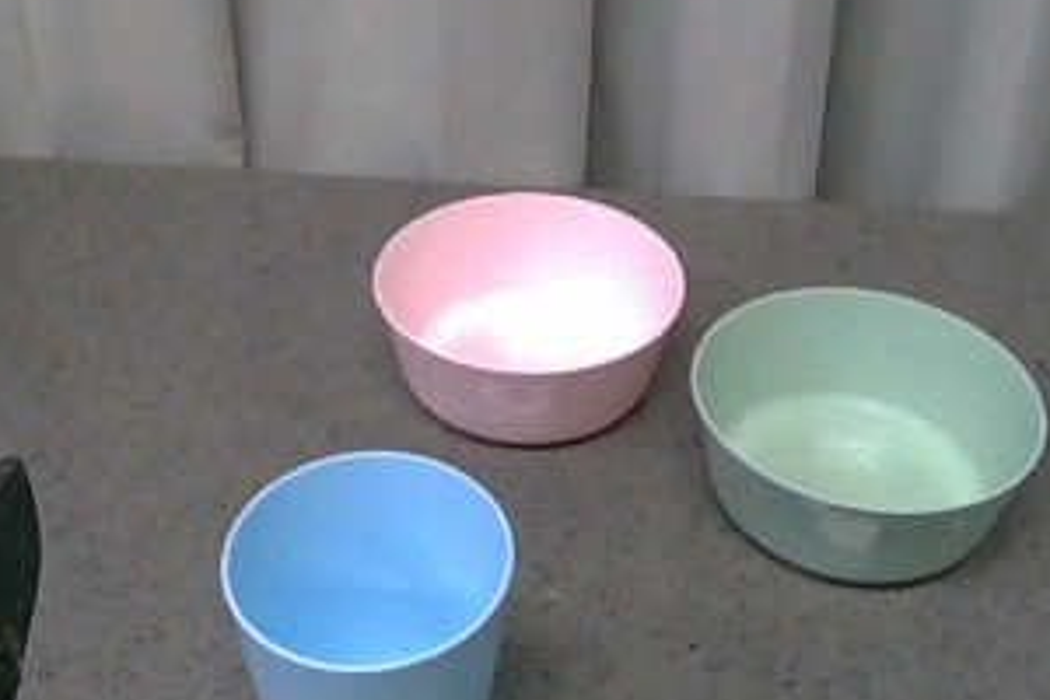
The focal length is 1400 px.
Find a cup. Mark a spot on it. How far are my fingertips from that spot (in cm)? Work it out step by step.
Where the fingertips would meet: at (576, 498), depth ~ 10.0 cm
Cup: at (369, 561), depth ~ 40.9 cm
Ahead = object depth - fingertip depth = 40.9 - 10.0 = 30.9 cm
Right of the fingertips ~ -3.7 cm
Down from the fingertips ~ 8.8 cm
Distance = sqrt(ahead**2 + right**2 + down**2) = sqrt(30.9**2 + (-3.7)**2 + 8.8**2) = 32.3 cm
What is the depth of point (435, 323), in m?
0.580
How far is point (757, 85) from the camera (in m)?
0.662
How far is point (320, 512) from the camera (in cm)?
39.4
